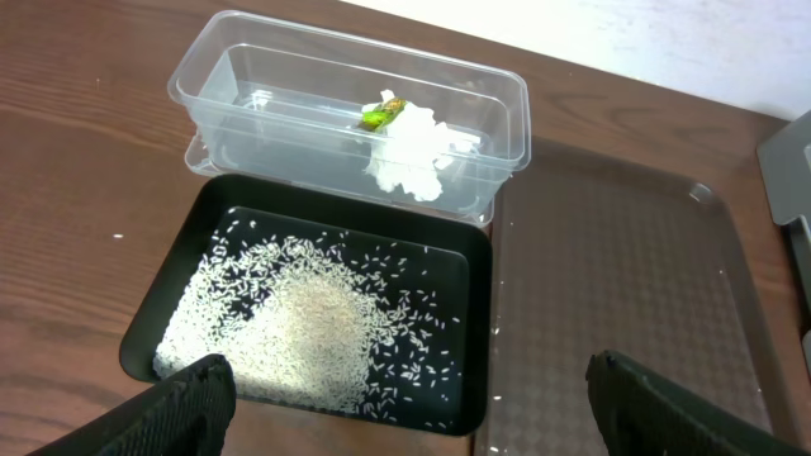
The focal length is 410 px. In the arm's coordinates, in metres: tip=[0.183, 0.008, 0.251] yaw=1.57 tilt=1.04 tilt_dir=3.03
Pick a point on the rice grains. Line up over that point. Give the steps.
Rice grains: pixel (306, 332)
Going straight down, the gripper lands at: (341, 454)
Gap right in the image ~ -0.038 m
Gap up in the image ~ 0.091 m
Image right, in the arm's axes = (cos(yaw), sin(yaw)) = (cos(1.57), sin(1.57)) = (0.001, 1.000)
Image up, in the arm's axes = (-sin(yaw), cos(yaw)) = (-1.000, 0.001)
Move = gap right * image right + gap up * image up = -0.038 * (0.001, 1.000) + 0.091 * (-1.000, 0.001) = (-0.091, -0.038) m
New position = tip + move = (0.183, 0.008) + (-0.091, -0.038) = (0.092, -0.030) m
Length of the move = sqrt((-0.091)**2 + (-0.038)**2) = 0.099 m
Lined up already (within 0.02 m)? 0.099 >= 0.02, so no
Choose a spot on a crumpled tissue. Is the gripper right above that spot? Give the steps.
Crumpled tissue: pixel (412, 156)
Going straight down, the gripper lands at: (341, 454)
Gap right in the image ~ 0.037 m
Gap up in the image ~ 0.229 m
Image right, in the arm's axes = (cos(yaw), sin(yaw)) = (cos(1.57), sin(1.57)) = (0.001, 1.000)
Image up, in the arm's axes = (-sin(yaw), cos(yaw)) = (-1.000, 0.001)
Move = gap right * image right + gap up * image up = 0.037 * (0.001, 1.000) + 0.229 * (-1.000, 0.001) = (-0.229, 0.037) m
New position = tip + move = (0.183, 0.008) + (-0.229, 0.037) = (-0.046, 0.045) m
Length of the move = sqrt((-0.229)**2 + 0.037**2) = 0.232 m
Lined up (within 0.02 m)? 0.232 >= 0.02, so no
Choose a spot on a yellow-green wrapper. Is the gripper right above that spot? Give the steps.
Yellow-green wrapper: pixel (382, 115)
Going straight down, the gripper lands at: (341, 454)
Gap right in the image ~ 0.006 m
Gap up in the image ~ 0.250 m
Image right, in the arm's axes = (cos(yaw), sin(yaw)) = (cos(1.57), sin(1.57)) = (0.001, 1.000)
Image up, in the arm's axes = (-sin(yaw), cos(yaw)) = (-1.000, 0.001)
Move = gap right * image right + gap up * image up = 0.006 * (0.001, 1.000) + 0.250 * (-1.000, 0.001) = (-0.250, 0.006) m
New position = tip + move = (0.183, 0.008) + (-0.250, 0.006) = (-0.067, 0.014) m
Length of the move = sqrt((-0.250)**2 + 0.006**2) = 0.250 m
Lined up (within 0.02 m)? 0.250 >= 0.02, so no
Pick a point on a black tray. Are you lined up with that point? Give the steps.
Black tray: pixel (162, 318)
Going straight down, the gripper lands at: (341, 454)
Gap right in the image ~ -0.154 m
Gap up in the image ~ 0.094 m
Image right, in the arm's axes = (cos(yaw), sin(yaw)) = (cos(1.57), sin(1.57)) = (0.001, 1.000)
Image up, in the arm's axes = (-sin(yaw), cos(yaw)) = (-1.000, 0.001)
Move = gap right * image right + gap up * image up = -0.154 * (0.001, 1.000) + 0.094 * (-1.000, 0.001) = (-0.094, -0.154) m
New position = tip + move = (0.183, 0.008) + (-0.094, -0.154) = (0.089, -0.146) m
Length of the move = sqrt((-0.094)**2 + (-0.154)**2) = 0.180 m
Lined up (within 0.02 m)? 0.180 >= 0.02, so no
